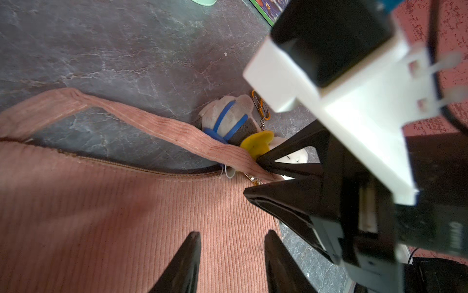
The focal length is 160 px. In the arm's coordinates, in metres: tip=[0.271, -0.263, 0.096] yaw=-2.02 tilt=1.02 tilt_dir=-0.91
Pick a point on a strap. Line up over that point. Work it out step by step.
Strap: pixel (51, 112)
Where the gripper would land: (186, 232)
Offset right in the picture ~ -0.113 m
Offset up in the picture ~ 0.081 m
Picture right, in the arm's axes = (cos(yaw), sin(yaw)) = (cos(-2.02), sin(-2.02)) = (-0.434, -0.901)
Picture up, in the arm's axes = (-sin(yaw), cos(yaw)) = (0.901, -0.434)
Move = offset right * picture right + offset up * picture up = -0.113 * (-0.434, -0.901) + 0.081 * (0.901, -0.434) = (0.122, 0.067) m
New position = tip + move = (0.271, -0.263) + (0.122, 0.067) = (0.393, -0.196) m
Length of the move = sqrt(0.122**2 + 0.067**2) = 0.139 m
Lined up before moving (within 0.02 m)? 0.139 >= 0.02, so no
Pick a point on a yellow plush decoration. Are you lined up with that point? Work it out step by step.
Yellow plush decoration: pixel (256, 142)
Where the gripper would land: (186, 232)
Offset right in the picture ~ 0.047 m
Offset up in the picture ~ 0.077 m
Picture right, in the arm's axes = (cos(yaw), sin(yaw)) = (cos(-2.02), sin(-2.02)) = (-0.434, -0.901)
Picture up, in the arm's axes = (-sin(yaw), cos(yaw)) = (0.901, -0.434)
Move = offset right * picture right + offset up * picture up = 0.047 * (-0.434, -0.901) + 0.077 * (0.901, -0.434) = (0.049, -0.076) m
New position = tip + move = (0.271, -0.263) + (0.049, -0.076) = (0.320, -0.339) m
Length of the move = sqrt(0.049**2 + (-0.076)**2) = 0.090 m
Lined up (within 0.02 m)? 0.090 >= 0.02, so no
